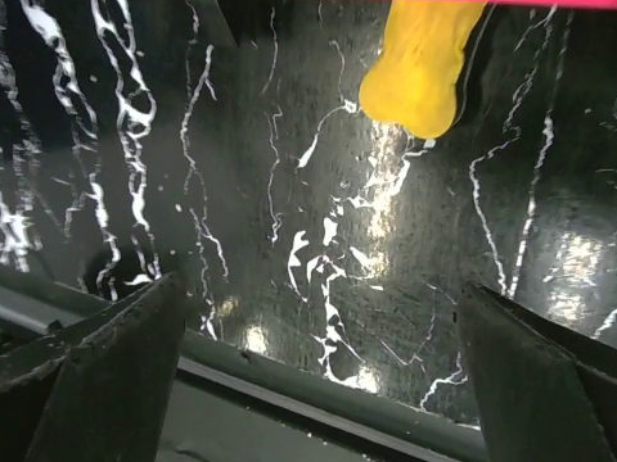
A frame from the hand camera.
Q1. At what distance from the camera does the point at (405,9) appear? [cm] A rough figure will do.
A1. Somewhere near 17 cm.

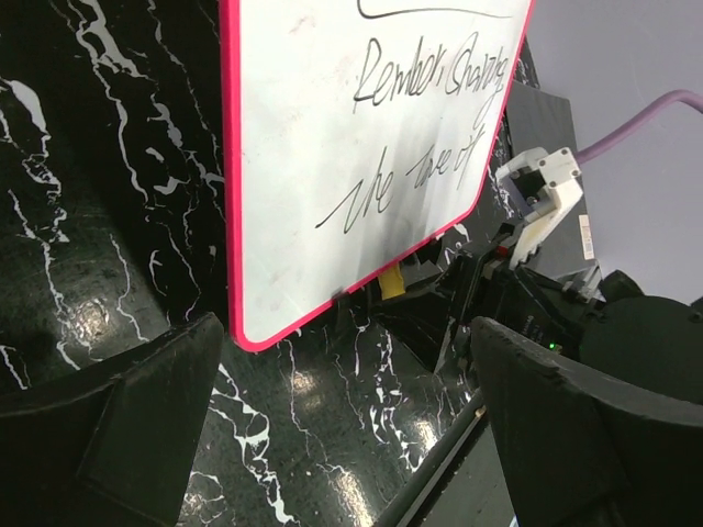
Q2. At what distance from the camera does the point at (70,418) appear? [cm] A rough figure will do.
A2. Somewhere near 7 cm.

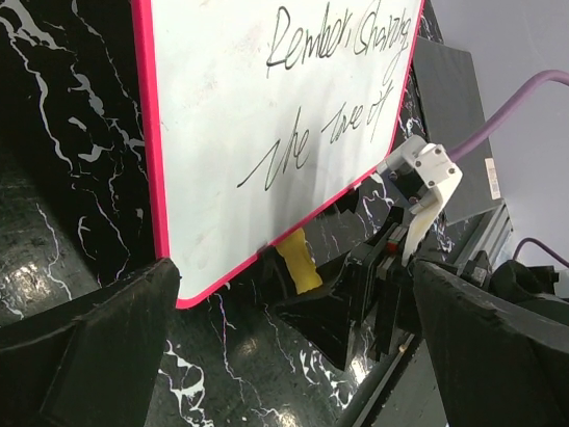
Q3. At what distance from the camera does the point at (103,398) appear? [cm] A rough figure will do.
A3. Somewhere near 9 cm.

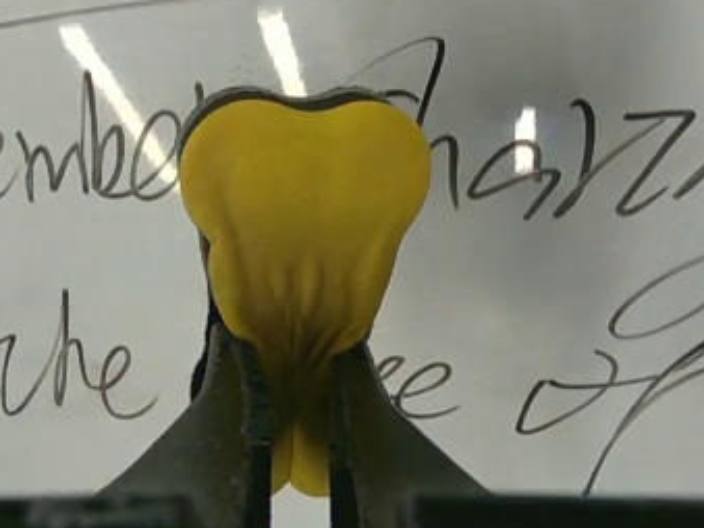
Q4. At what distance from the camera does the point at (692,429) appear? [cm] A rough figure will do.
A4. Somewhere near 22 cm.

